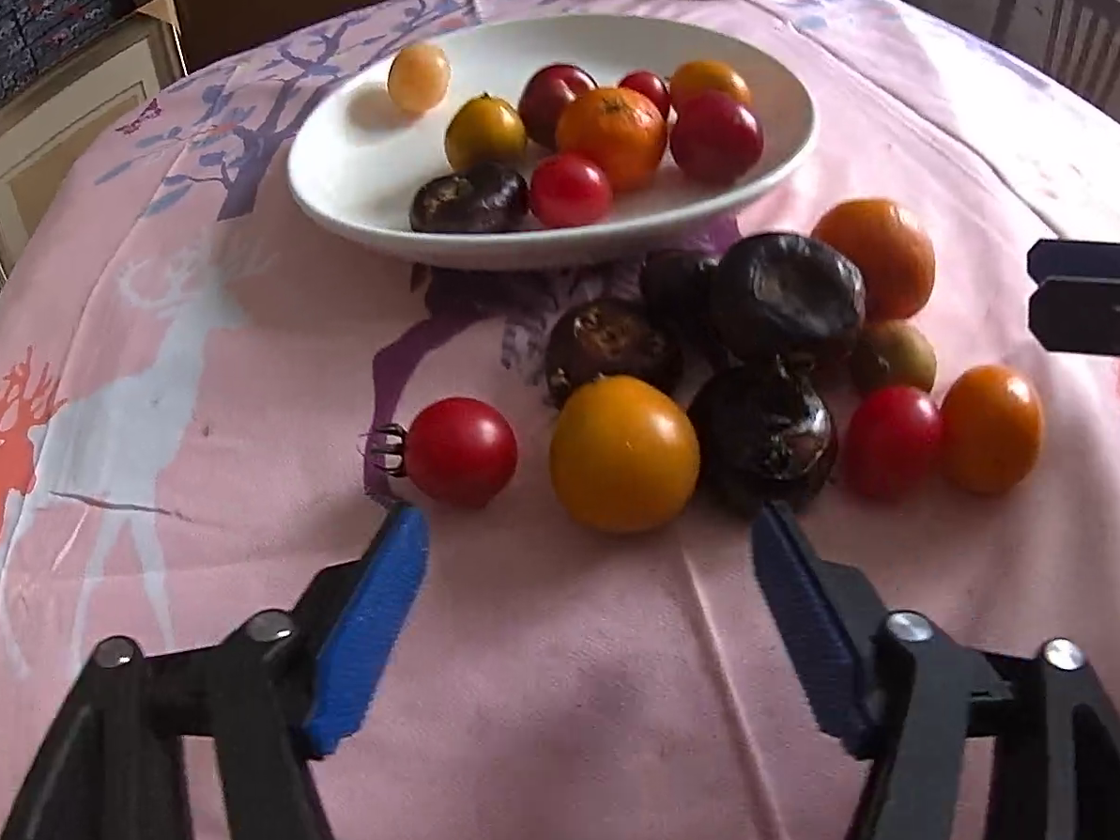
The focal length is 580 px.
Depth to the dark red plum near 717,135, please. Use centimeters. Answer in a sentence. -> In this image, the depth of the dark red plum near 717,135 is roughly 20.9 cm.
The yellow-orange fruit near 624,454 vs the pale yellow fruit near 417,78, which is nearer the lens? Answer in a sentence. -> In this photo, of the yellow-orange fruit near 624,454 and the pale yellow fruit near 417,78, the one closer to the camera is the yellow-orange fruit.
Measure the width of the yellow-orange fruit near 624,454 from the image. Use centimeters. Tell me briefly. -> The yellow-orange fruit near 624,454 is roughly 3.6 cm across.
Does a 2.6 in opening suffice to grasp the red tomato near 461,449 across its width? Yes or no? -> Yes.
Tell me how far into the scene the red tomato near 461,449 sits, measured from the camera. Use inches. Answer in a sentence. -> Seen from the camera, the red tomato near 461,449 lies at a depth of 5.6 in.
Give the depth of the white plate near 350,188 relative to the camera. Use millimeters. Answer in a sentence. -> From where the picture was taken, the white plate near 350,188 is about 244 mm away.
